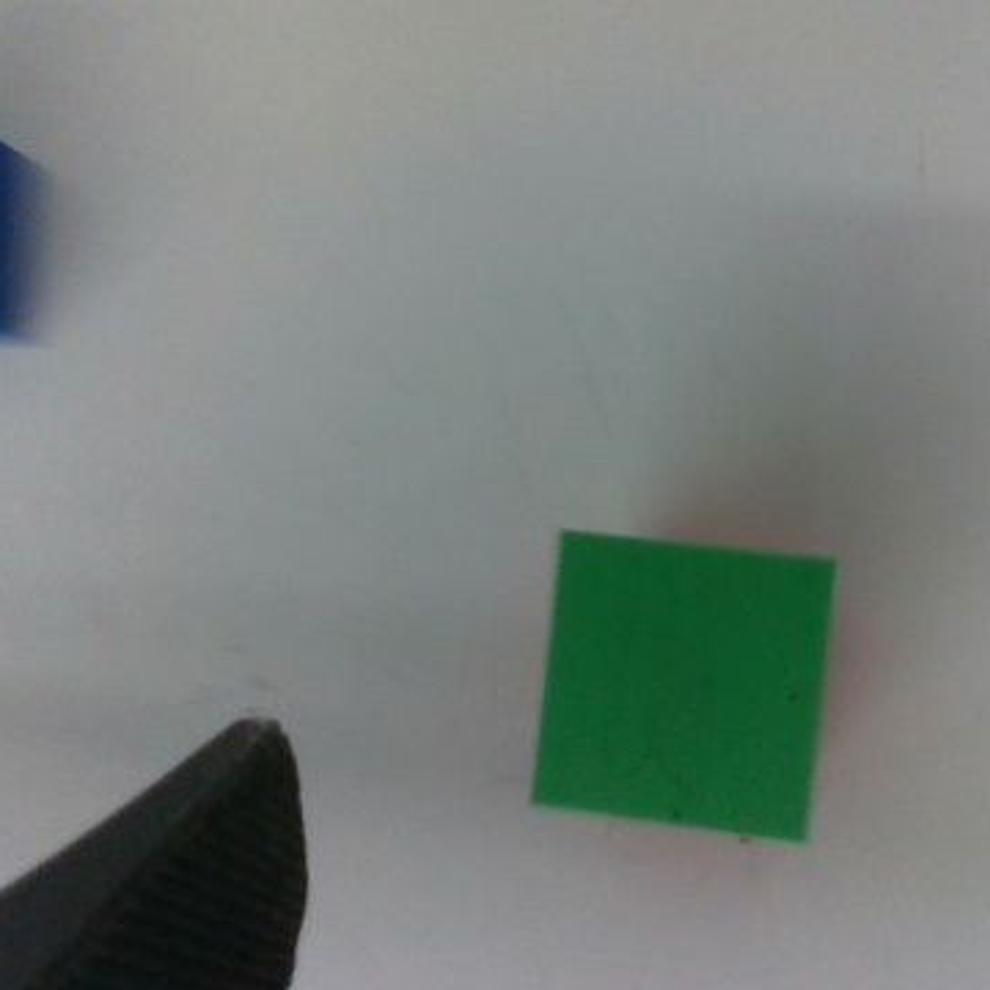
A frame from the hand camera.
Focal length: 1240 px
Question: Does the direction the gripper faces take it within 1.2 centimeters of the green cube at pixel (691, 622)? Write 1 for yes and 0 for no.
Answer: 0

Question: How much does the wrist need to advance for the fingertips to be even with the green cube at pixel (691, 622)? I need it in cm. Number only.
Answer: 9.9

